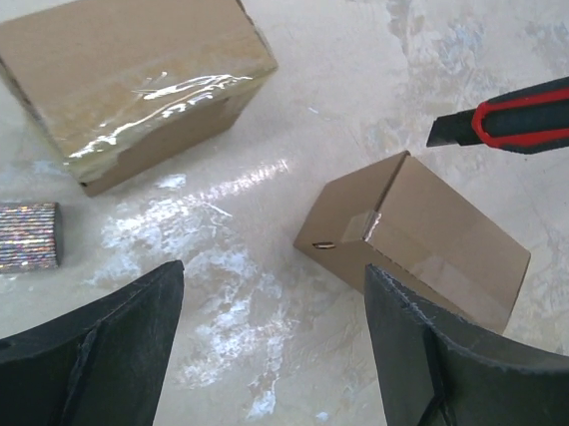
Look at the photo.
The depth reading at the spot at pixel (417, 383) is 8.9 cm.
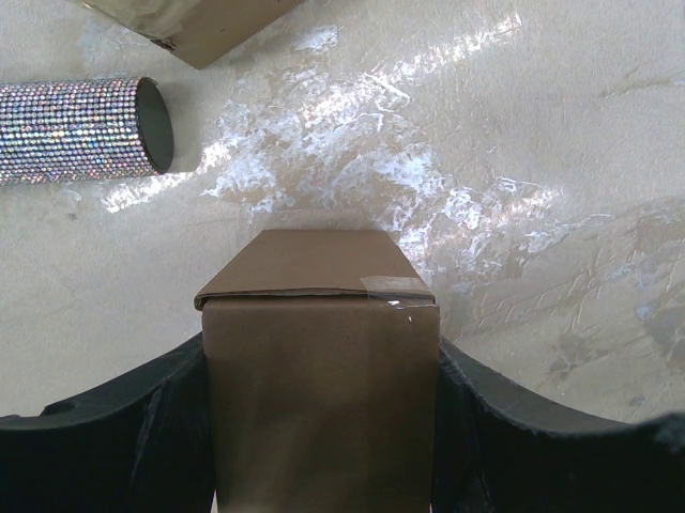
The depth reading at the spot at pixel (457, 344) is 21.9 cm.
